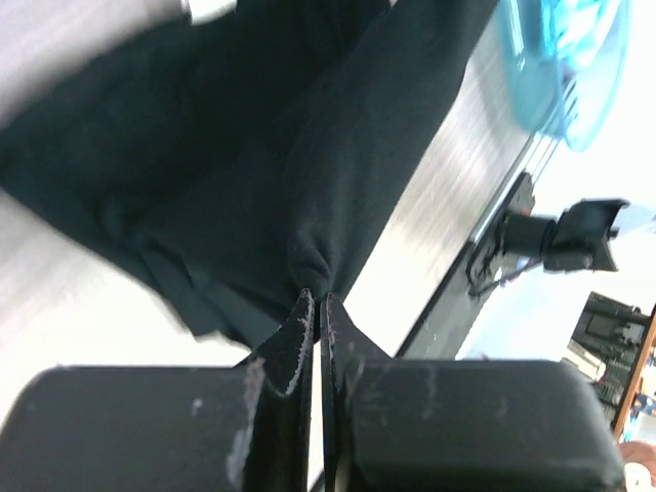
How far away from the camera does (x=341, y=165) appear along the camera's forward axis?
0.162 meters

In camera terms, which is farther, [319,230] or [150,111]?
[150,111]

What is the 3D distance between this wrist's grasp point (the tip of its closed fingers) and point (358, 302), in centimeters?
24.4

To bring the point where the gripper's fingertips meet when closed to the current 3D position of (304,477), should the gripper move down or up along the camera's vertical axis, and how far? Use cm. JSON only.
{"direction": "down", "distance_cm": 2.4}

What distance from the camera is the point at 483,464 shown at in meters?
0.029

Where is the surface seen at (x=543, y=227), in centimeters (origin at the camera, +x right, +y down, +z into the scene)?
(27.7, -2.7, 51.6)

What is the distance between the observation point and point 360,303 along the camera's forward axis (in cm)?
39.1

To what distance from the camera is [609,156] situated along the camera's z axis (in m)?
0.720

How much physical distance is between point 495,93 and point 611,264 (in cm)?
24.2

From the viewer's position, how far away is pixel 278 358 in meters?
0.085

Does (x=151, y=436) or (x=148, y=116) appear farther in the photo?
(x=148, y=116)

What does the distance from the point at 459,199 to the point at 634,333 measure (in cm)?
315.7

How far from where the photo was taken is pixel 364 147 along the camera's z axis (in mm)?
167

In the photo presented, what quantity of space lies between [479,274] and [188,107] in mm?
433

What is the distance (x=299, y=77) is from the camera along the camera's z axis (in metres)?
0.274

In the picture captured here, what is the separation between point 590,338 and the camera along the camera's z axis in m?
3.193

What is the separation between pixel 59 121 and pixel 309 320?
0.167 m

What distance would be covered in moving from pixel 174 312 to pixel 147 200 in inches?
3.04

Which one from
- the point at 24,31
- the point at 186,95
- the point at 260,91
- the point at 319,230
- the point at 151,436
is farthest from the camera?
the point at 260,91

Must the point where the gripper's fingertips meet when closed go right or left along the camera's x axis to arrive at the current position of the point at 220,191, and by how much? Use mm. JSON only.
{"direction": "left", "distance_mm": 60}

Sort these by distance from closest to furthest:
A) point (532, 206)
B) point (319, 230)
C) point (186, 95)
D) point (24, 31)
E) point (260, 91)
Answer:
point (319, 230) → point (24, 31) → point (186, 95) → point (260, 91) → point (532, 206)

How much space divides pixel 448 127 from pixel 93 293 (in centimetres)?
37.2

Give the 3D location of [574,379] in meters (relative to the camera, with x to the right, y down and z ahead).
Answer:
(0.021, 0.011, 0.034)

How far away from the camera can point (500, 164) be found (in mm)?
541

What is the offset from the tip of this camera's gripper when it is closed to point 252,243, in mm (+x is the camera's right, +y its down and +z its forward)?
(-37, -21, 62)

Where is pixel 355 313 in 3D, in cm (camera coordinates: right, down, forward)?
(2.5, 6.2, 38.8)

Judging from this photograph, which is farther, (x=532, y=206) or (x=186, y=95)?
(x=532, y=206)
